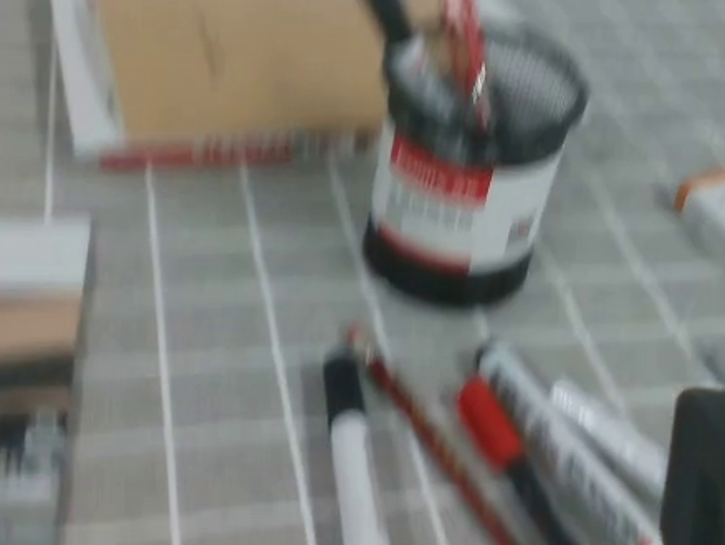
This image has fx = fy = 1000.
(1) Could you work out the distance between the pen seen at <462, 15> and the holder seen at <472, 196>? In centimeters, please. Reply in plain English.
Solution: In the real scene, the pen seen at <462, 15> and the holder seen at <472, 196> are separated by 9.4 cm, point to point.
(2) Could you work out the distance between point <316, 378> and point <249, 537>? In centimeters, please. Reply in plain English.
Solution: In the real scene, point <316, 378> and point <249, 537> are separated by 8.3 cm, point to point.
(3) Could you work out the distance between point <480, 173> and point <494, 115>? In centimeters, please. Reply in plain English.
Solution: In the real scene, point <480, 173> and point <494, 115> are separated by 2.6 cm, point to point.
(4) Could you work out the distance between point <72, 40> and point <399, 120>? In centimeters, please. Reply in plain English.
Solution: In the real scene, point <72, 40> and point <399, 120> are separated by 24.4 cm, point to point.
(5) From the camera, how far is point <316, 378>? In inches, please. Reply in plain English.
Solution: From the viewpoint of this photo, point <316, 378> is 16.9 in away.
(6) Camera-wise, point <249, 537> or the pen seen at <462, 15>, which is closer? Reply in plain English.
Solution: Weighing point <249, 537> against the pen seen at <462, 15> for camera distance, the nearer is point <249, 537>.
